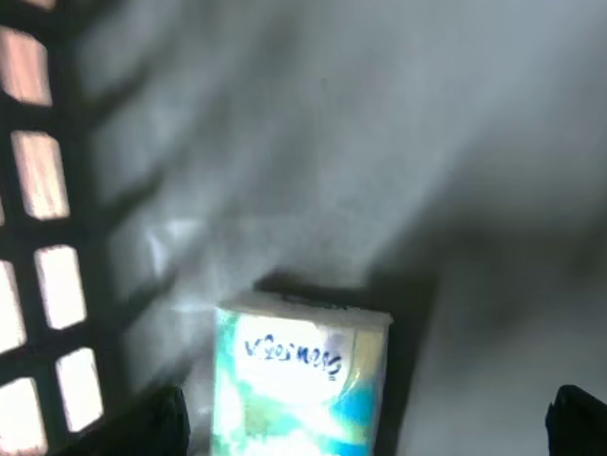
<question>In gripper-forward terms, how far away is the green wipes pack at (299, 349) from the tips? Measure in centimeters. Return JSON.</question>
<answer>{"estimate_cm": 4}</answer>
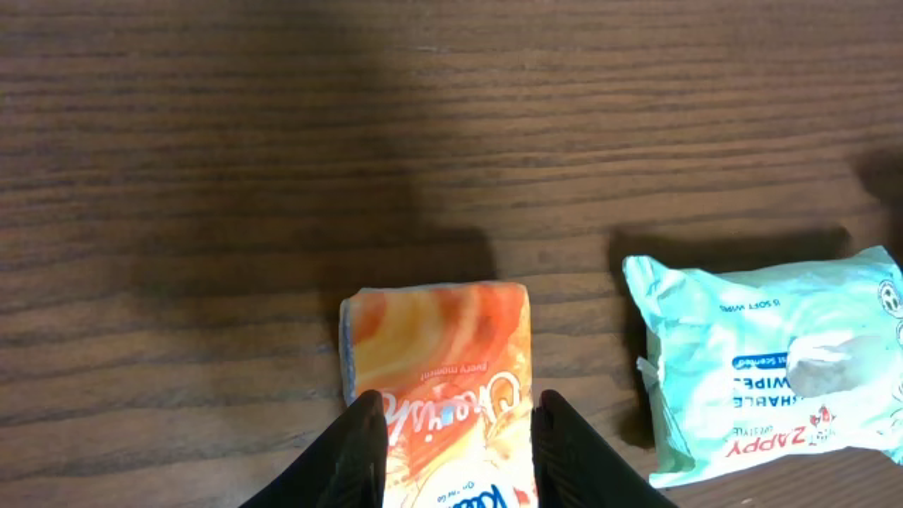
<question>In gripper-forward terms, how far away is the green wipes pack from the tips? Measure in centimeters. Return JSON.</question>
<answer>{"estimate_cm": 4}</answer>
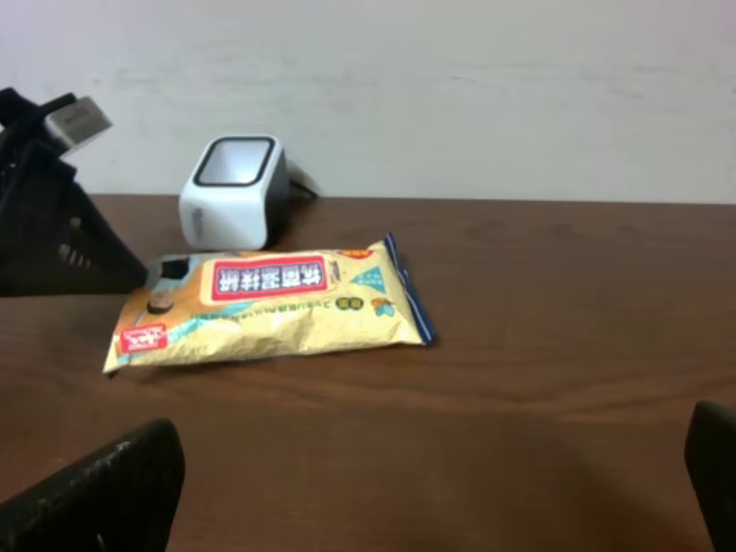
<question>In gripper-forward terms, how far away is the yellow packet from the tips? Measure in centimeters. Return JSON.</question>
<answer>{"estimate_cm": 24}</answer>
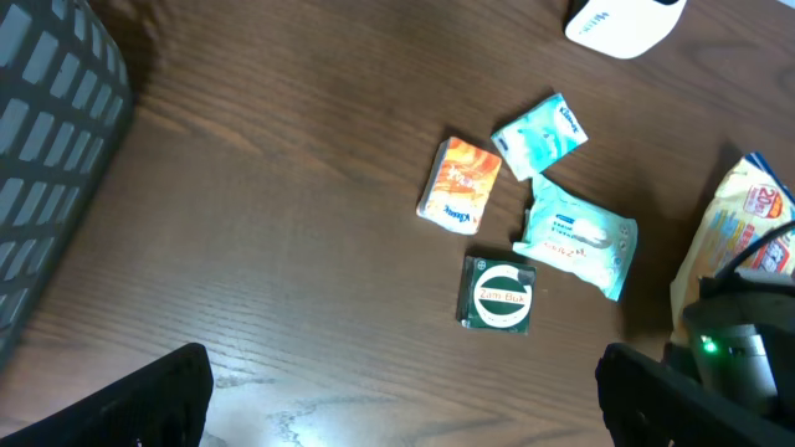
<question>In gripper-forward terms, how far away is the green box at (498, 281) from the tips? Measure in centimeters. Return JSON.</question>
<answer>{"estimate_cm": 23}</answer>
